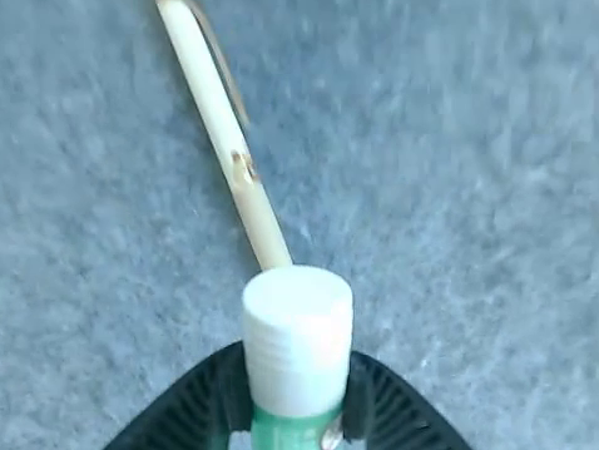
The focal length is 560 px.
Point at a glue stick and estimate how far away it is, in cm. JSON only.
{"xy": [296, 317], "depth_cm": 10.6}
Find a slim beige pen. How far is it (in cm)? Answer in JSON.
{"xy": [218, 117], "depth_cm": 18.6}
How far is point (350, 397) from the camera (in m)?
0.12
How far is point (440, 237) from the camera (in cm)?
20.5
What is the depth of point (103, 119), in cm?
18.7
